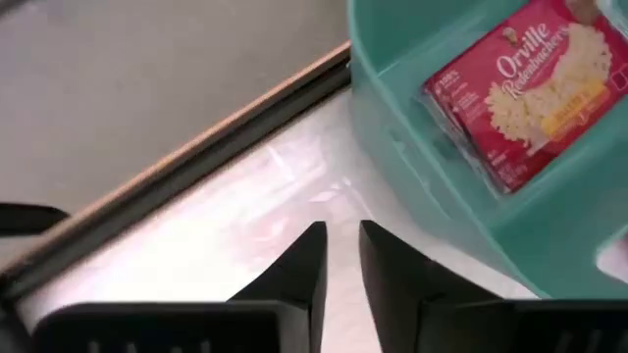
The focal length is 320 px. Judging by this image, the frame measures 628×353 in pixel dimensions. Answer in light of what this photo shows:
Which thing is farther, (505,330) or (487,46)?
(487,46)

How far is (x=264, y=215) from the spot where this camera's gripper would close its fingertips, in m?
0.114

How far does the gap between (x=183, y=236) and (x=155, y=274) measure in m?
0.029

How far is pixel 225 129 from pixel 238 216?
0.060m

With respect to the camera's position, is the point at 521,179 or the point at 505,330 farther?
the point at 521,179

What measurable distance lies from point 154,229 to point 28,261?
7.2cm

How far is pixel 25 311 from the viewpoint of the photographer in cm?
19.3

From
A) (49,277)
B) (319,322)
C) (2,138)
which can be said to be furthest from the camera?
(2,138)

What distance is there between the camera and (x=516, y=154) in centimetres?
21.9

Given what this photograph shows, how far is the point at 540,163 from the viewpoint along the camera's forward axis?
219 millimetres

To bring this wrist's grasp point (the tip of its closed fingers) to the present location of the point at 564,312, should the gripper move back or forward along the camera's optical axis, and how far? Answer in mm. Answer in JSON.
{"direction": "back", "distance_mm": 75}

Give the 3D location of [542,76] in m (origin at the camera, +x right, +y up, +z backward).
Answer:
(0.162, 0.074, -0.225)

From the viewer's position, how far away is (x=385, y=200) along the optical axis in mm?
223

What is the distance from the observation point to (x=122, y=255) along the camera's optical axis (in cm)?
20.2

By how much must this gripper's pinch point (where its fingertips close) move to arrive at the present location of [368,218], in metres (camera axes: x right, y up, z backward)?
(0.026, -0.008, -0.112)

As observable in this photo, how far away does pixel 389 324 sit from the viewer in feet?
0.256

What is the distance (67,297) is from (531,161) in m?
0.318

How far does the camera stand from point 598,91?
0.227 meters

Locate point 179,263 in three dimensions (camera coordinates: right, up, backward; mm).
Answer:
(-89, -54, -204)

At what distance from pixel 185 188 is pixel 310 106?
0.341 ft

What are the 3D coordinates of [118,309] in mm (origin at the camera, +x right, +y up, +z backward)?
(-22, -15, -35)

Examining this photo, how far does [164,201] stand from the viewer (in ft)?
0.685

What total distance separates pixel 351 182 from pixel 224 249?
0.097 metres

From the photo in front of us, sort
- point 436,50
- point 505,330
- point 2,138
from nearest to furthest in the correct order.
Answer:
point 505,330 < point 436,50 < point 2,138

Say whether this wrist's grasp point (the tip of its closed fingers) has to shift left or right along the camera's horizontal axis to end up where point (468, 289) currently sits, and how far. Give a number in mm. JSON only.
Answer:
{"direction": "right", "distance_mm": 19}

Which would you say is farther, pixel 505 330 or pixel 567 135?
pixel 567 135

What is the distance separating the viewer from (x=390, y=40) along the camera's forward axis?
21.7cm
